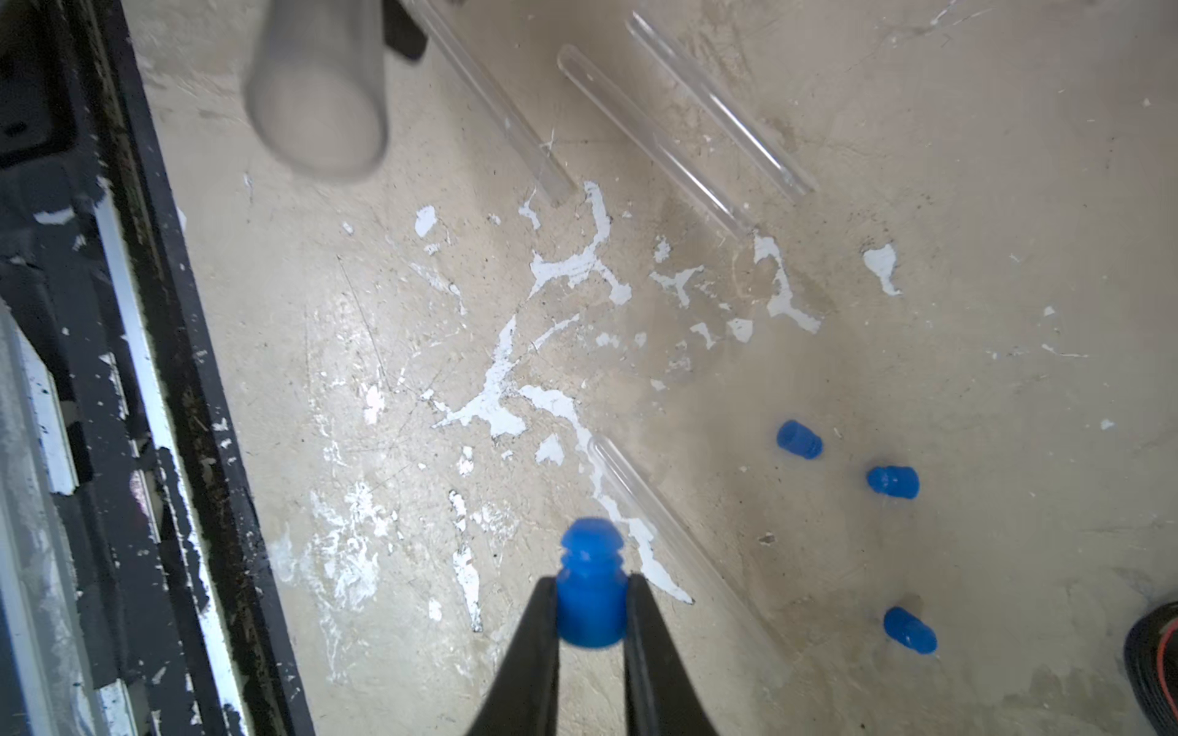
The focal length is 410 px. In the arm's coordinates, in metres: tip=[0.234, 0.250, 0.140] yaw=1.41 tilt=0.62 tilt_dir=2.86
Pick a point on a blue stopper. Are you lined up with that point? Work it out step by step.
Blue stopper: pixel (591, 581)
Going straight down, the gripper lands at: (589, 601)
Gap right in the picture ≈ -0.001 m
Gap up in the picture ≈ 0.008 m
Picture right, in the arm's axes = (cos(yaw), sin(yaw)) = (cos(1.41), sin(1.41)) = (0.160, 0.987)
Picture up, in the arm's axes = (-sin(yaw), cos(yaw)) = (-0.987, 0.160)
Move = gap right × picture right + gap up × picture up = -0.001 × (0.160, 0.987) + 0.008 × (-0.987, 0.160) = (-0.008, 0.000) m
Goal = tip + move = (0.234, 0.250) + (-0.008, 0.000) = (0.226, 0.250) m
Length of the move = √((-0.008)² + 0.000²) = 0.008 m
Lined up (within 0.02 m)? 0.008 < 0.02, so yes
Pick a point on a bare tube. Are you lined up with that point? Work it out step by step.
Bare tube: pixel (607, 95)
Going straight down, the gripper lands at: (589, 601)
Gap right in the picture ≈ 0.020 m
Gap up in the picture ≈ 0.226 m
Picture right, in the arm's axes = (cos(yaw), sin(yaw)) = (cos(1.41), sin(1.41)) = (0.160, 0.987)
Picture up, in the arm's axes = (-sin(yaw), cos(yaw)) = (-0.987, 0.160)
Move = gap right × picture right + gap up × picture up = 0.020 × (0.160, 0.987) + 0.226 × (-0.987, 0.160) = (-0.220, 0.056) m
Goal = tip + move = (0.234, 0.250) + (-0.220, 0.056) = (0.014, 0.306) m
Length of the move = √((-0.220)² + 0.056²) = 0.227 m
Lined up (within 0.02 m)? 0.227 ≥ 0.02, so no
